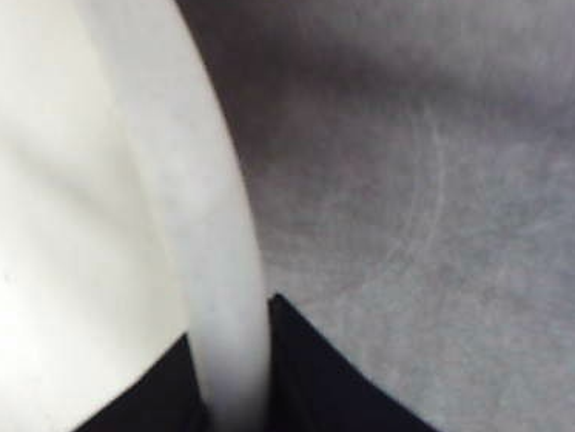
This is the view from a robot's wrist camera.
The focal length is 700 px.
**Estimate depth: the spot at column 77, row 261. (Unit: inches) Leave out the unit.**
7.4

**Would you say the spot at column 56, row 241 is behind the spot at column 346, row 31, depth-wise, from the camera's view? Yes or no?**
No

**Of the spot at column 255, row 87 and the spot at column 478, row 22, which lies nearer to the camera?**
spot at column 478, row 22

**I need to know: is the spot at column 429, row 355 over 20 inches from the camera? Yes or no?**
No

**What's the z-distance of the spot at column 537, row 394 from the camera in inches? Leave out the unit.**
9.4

